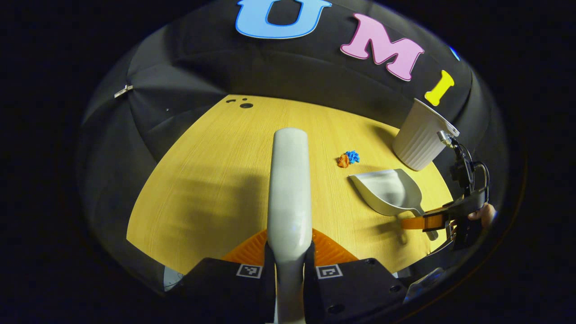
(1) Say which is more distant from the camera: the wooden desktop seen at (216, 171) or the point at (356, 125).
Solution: It would be the point at (356, 125).
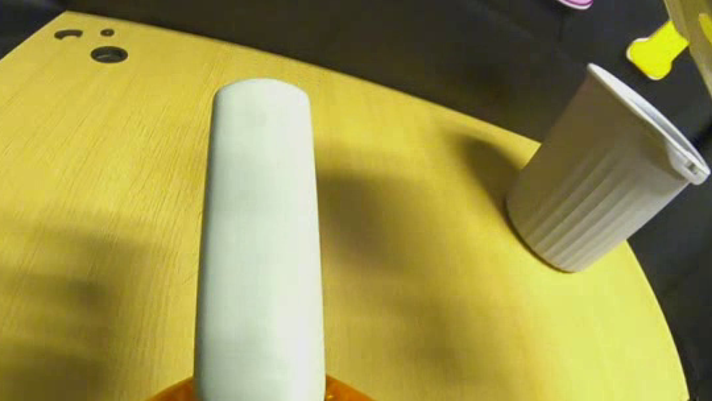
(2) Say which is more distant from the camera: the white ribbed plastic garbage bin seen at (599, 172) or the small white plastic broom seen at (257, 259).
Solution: It would be the white ribbed plastic garbage bin.
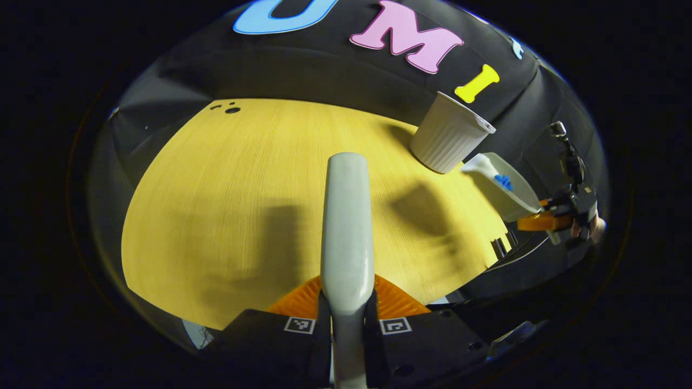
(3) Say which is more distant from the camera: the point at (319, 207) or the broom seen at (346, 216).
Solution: It would be the point at (319, 207).
